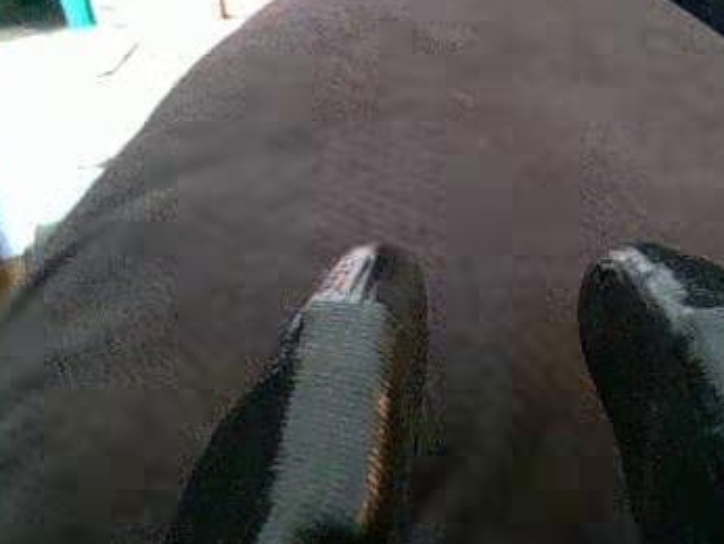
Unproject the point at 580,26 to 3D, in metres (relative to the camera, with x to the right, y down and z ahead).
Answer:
(0.061, -0.068, 0.225)

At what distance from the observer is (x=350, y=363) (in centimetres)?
7.1

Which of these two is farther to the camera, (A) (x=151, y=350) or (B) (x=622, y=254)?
(A) (x=151, y=350)

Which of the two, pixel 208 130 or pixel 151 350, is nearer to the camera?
pixel 151 350

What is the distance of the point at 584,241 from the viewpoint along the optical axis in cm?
13.7

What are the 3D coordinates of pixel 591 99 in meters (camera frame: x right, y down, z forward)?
(0.051, -0.038, 0.180)

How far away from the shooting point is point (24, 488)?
134 mm

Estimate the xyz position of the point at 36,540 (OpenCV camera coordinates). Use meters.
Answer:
(-0.047, 0.039, 0.132)

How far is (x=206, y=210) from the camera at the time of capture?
6.13 inches

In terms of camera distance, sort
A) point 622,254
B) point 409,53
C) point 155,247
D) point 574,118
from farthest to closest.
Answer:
point 409,53, point 574,118, point 155,247, point 622,254

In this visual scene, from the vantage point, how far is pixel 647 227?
14.2 centimetres

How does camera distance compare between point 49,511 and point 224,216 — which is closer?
point 49,511

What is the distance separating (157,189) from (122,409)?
52 millimetres

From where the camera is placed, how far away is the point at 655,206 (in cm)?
14.7

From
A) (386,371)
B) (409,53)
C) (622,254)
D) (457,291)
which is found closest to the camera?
(386,371)

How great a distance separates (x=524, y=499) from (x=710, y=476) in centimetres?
5.8

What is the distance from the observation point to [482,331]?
0.126 meters

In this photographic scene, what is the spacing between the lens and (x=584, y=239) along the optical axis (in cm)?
13.8

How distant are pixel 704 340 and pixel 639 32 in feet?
0.616

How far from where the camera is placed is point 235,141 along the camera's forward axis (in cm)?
17.6

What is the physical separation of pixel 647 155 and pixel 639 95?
3.1cm
